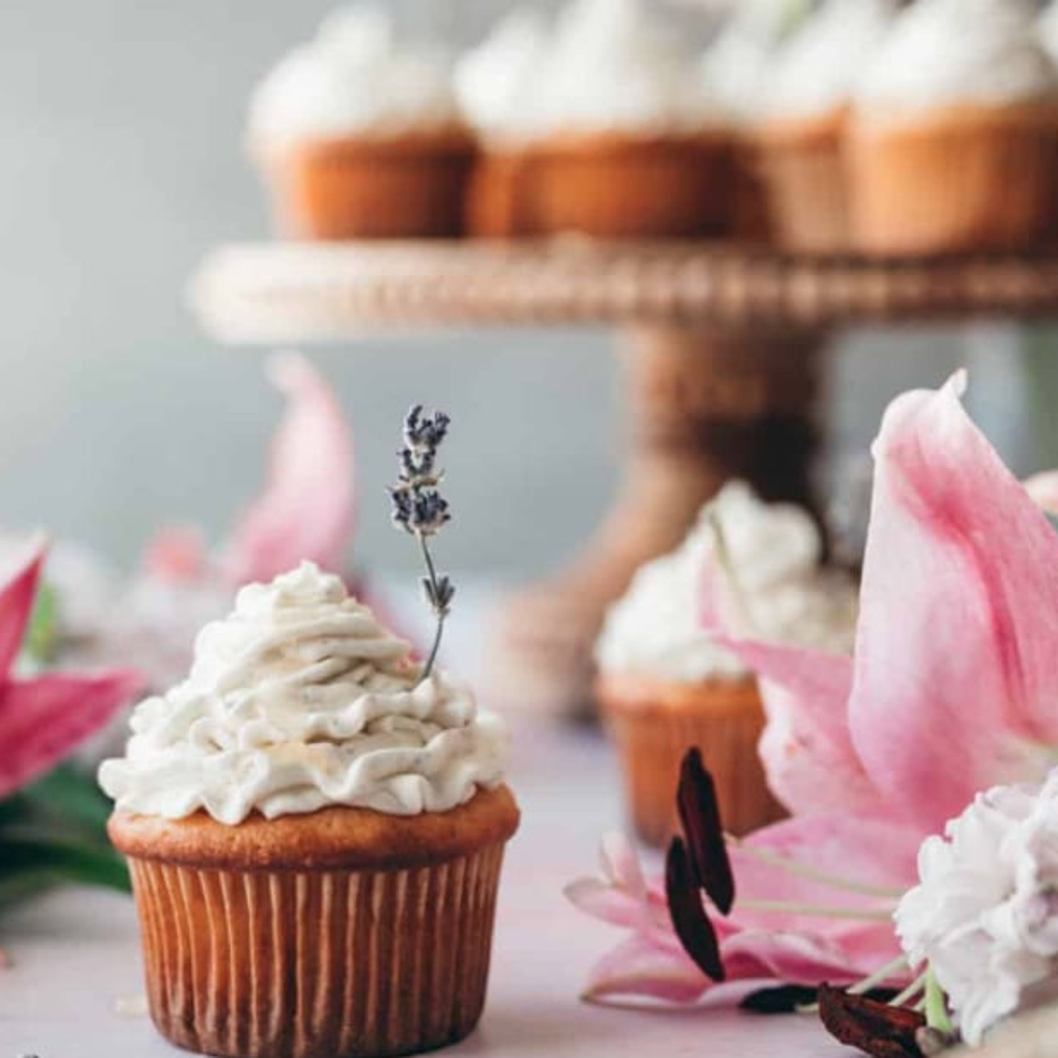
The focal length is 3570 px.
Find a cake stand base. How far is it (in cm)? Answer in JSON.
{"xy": [664, 489], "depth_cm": 101.5}
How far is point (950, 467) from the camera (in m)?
0.583
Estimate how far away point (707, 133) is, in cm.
102.2
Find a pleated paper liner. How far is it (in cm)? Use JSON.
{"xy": [320, 928], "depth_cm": 61.6}
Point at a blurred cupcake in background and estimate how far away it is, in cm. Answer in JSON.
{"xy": [704, 675], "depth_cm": 80.8}
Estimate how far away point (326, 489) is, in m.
0.923
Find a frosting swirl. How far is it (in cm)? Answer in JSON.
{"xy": [303, 718], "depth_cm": 61.5}
